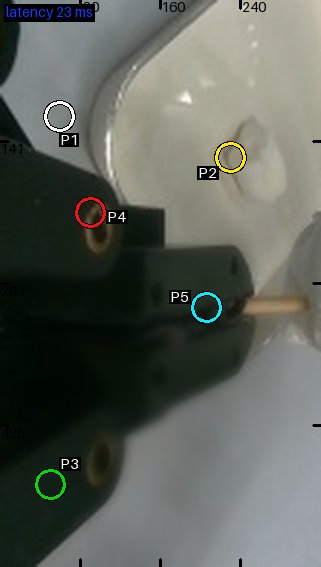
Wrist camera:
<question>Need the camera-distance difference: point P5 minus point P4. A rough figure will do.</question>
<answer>approximately 1 inch</answer>
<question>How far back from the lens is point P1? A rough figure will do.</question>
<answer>approximately 8 inches</answer>
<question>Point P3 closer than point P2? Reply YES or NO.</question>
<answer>YES</answer>
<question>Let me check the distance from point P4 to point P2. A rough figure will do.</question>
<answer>approximately 7 inches</answer>
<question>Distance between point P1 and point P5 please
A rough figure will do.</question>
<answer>approximately 5 inches</answer>
